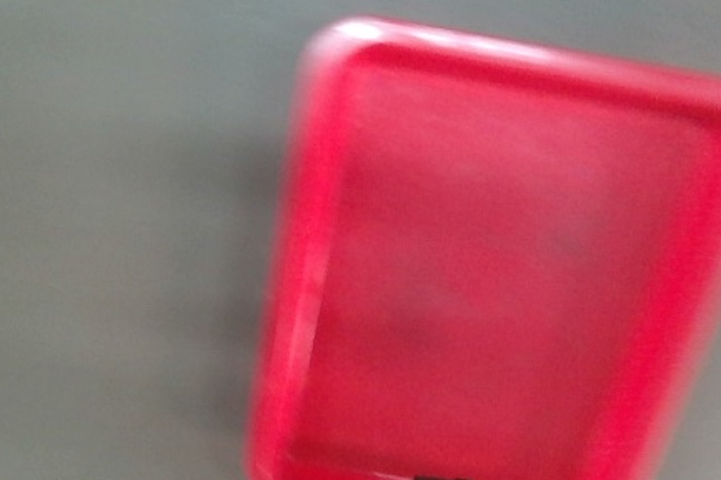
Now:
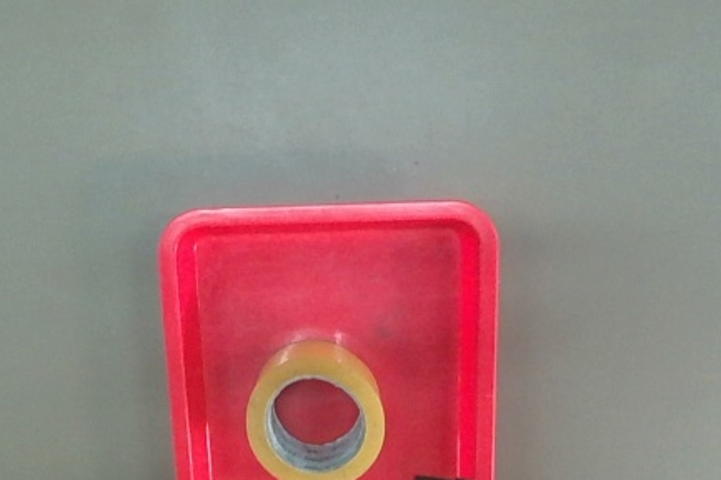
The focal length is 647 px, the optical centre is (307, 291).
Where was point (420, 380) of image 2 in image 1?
[591, 314]
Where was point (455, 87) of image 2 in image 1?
out of view
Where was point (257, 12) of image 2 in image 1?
out of view
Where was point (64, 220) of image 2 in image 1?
[180, 2]
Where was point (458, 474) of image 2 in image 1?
[601, 436]
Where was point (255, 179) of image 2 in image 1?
out of view
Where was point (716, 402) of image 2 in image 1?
out of view
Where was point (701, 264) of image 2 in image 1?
out of view
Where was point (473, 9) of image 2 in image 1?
out of view
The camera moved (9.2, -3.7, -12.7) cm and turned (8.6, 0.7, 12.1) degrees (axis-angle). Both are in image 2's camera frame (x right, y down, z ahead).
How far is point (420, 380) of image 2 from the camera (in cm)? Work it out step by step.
In image 1: (591, 314)
Lens distortion: small
With the camera's turn undone = (591, 314) rotated by (-8.6, -0.7, -12.1) degrees = (593, 351)
Disparity in x = 593 - 420 = 173 px
Pixels from centre = 593 - 307 = 286 px
Depth = (focal length * move right - pixels from centre * move ahead) / disparity = (647 * 9.2 - 286 * (-12.7)) / 173 = (5952.4 - (-3632.2)) / 173 = 9584.6 / 173 = 55.4 cm
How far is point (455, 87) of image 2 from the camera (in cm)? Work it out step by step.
In image 1: out of view, so can't triangulate
Depth ≈ 50.6 cm
